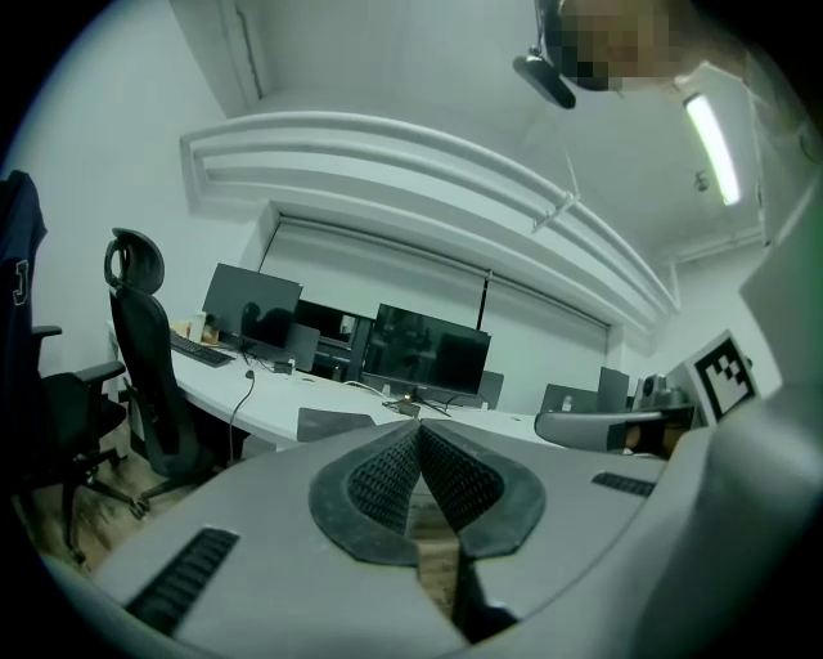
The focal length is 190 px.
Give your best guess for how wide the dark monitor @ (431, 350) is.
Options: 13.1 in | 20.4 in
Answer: 13.1 in
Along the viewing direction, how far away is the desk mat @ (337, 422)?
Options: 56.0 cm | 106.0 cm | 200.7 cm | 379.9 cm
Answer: 56.0 cm
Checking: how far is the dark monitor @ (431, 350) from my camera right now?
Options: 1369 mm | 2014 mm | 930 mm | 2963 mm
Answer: 930 mm
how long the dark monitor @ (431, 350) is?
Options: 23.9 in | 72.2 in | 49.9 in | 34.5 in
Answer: 23.9 in
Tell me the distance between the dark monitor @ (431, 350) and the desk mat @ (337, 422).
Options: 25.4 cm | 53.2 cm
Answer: 53.2 cm
